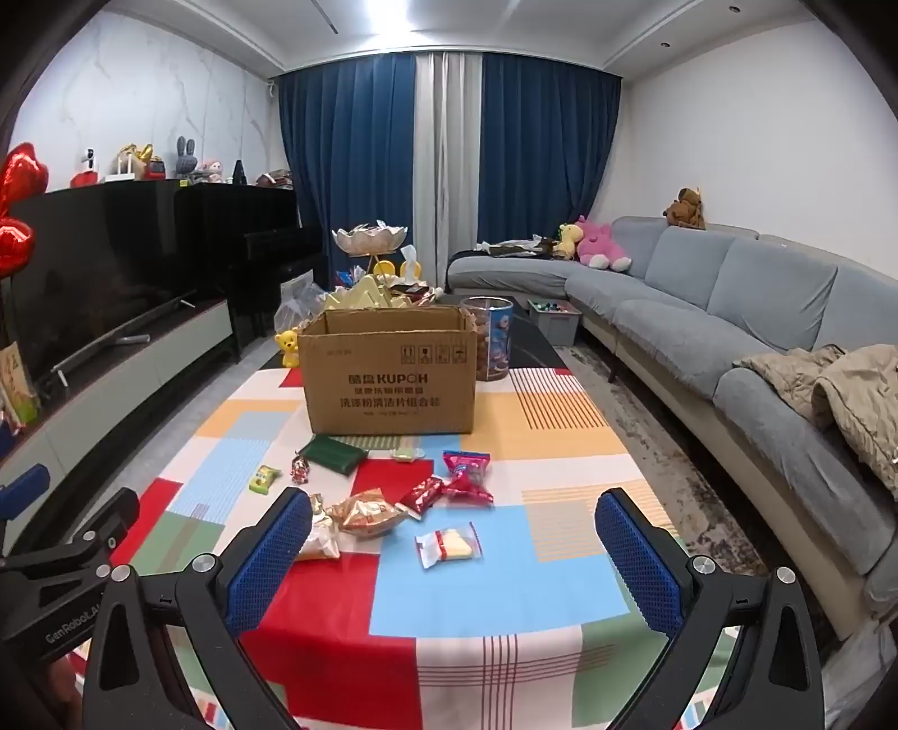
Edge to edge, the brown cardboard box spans 227 millimeters.
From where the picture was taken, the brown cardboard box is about 431 millimeters away.
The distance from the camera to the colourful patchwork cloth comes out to 226 millimeters.
